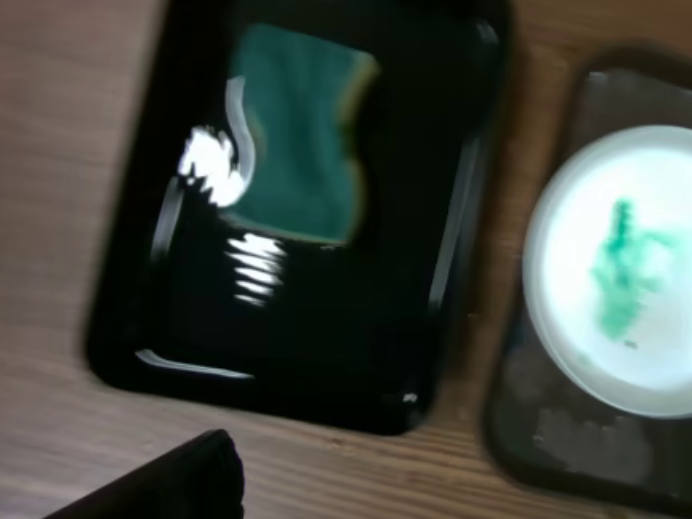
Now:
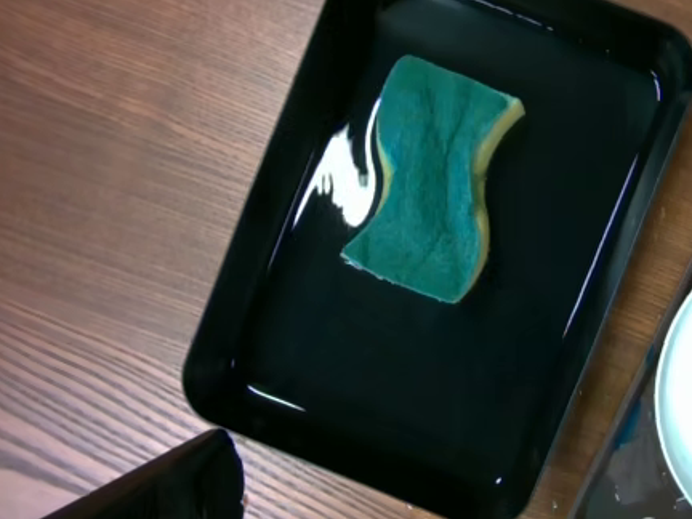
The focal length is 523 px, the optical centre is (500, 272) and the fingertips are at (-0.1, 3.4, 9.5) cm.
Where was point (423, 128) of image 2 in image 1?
[281, 90]
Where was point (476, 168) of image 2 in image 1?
[337, 120]
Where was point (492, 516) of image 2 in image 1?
[406, 425]
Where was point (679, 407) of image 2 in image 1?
[554, 307]
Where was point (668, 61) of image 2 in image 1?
[485, 7]
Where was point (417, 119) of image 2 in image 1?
[274, 82]
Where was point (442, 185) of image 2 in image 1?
[307, 138]
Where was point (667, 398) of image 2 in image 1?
[542, 301]
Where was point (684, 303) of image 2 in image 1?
[540, 212]
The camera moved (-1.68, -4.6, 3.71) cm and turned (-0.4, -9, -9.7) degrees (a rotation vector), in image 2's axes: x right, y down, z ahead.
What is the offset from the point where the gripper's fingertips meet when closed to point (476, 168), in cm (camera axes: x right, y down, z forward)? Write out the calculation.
Same point in image 1: (337, 120)
Lens distortion: small
Corrected for the turn = (337, 120) rotated by (0.4, 9, 9.7) degrees = (450, 103)
Disparity in y = 103 - 168 = -65 px
Pixels from centre = 103 - 272 = -169 px
Depth = (focal length * move down - pixels from centre * move ahead) / disparity = (523 * (-4.6) - (-169) * 3.71) / (-65) = (-2405.8 - (-626.99)) / (-65) = -1778.81 / (-65) = 27.4 cm
Right of the camera = (x - centre x) * depth / focal length = (476 - 500) * 27.4 / 523 = -1.3 cm
Down from the camera = (y - centre y) * depth / focal length = (168 - 272) * 27.4 / 523 = -5.4 cm
From the fingertips = (right, down, depth) - fingertips = (-1.3, -5.4, 27.4) - (-0.1, 3.4, 9.5) = (-1.2, -8.8, 17.9) cm
Between the fingers? no
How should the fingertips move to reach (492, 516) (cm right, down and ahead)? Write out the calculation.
Same point in image 1: (406, 425)
Lens distortion: small
Corrected for the turn = (406, 425) rotated by (0.4, 9, 9.7) degrees = (465, 407)
Disparity in y = 407 - 516 = -109 px
Pixels from centre = 407 - 272 = 135 px
Depth = (focal length * move down - pixels from centre * move ahead) / disparity = (523 * (-4.6) - 135 * 3.71) / (-109) = (-2405.8 - 500.85) / (-109) = -2906.65 / (-109) = 26.7 cm
Right of the camera = (x - centre x) * depth / focal length = (492 - 500) * 26.7 / 523 = -0.4 cm
Down from the camera = (y - centre y) * depth / focal length = (516 - 272) * 26.7 / 523 = 12.5 cm
From the fingertips = (right, down, depth) - fingertips = (-0.4, 12.5, 26.7) - (-0.1, 3.4, 9.5) = (-0.3, 9.1, 17.2) cm
Between the fingers? no
